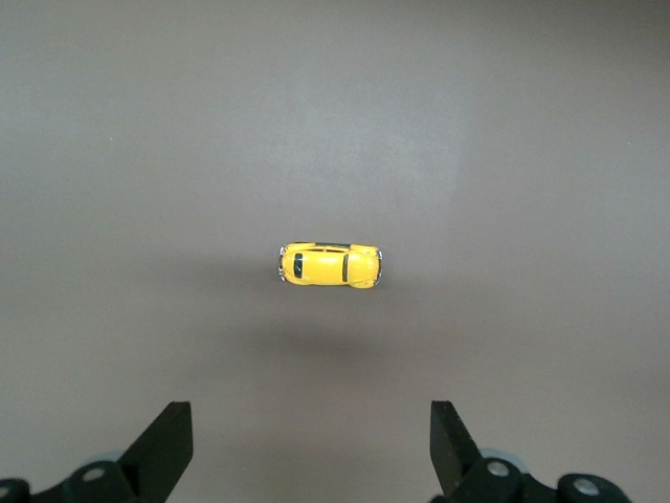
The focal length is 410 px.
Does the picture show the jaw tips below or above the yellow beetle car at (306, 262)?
In the picture, the jaw tips are below the yellow beetle car at (306, 262).

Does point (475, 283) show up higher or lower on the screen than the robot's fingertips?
In the shot, point (475, 283) appears higher than the robot's fingertips.

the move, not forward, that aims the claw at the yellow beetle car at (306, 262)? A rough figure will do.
Adjust 2 centimeters to the left and 3 centimeters up.

